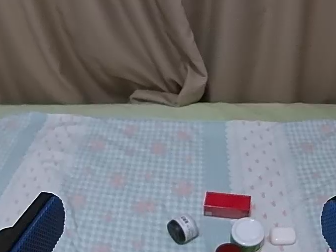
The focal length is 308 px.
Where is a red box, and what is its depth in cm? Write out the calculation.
Location: (227, 204)
Opposite edges: (203, 203), (250, 208)
Size in the image = √((250 - 203)² + (208 - 203)²) = 47 px
Physical size ≈ 10.3 cm
Distance from the camera = focal length × physical size / size in the image = 308 × 10.3 / 47 = 67.5 cm
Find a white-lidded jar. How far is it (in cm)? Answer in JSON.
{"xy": [248, 235], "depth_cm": 56.6}
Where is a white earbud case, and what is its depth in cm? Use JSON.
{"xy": [282, 235], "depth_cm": 59.8}
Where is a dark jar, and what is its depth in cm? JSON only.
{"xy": [183, 228], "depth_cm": 58.8}
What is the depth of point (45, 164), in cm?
78.7
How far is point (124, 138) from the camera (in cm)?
88.2
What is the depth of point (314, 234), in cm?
60.2
